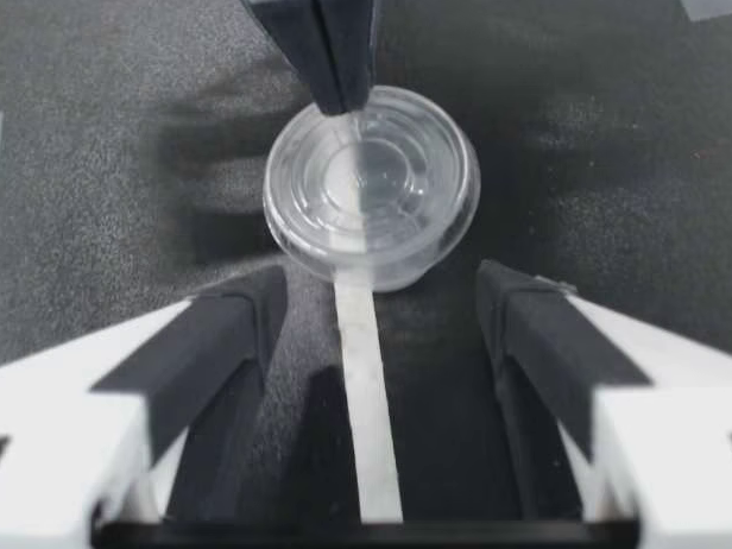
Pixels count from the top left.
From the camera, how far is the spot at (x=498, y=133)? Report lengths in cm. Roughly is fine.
19 cm

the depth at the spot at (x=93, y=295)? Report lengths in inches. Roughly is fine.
7 in

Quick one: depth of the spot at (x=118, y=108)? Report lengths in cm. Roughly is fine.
21 cm

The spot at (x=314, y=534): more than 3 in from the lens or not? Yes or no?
no

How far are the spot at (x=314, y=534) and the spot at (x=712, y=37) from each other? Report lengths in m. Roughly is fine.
0.18 m

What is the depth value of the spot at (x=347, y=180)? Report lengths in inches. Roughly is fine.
6 in

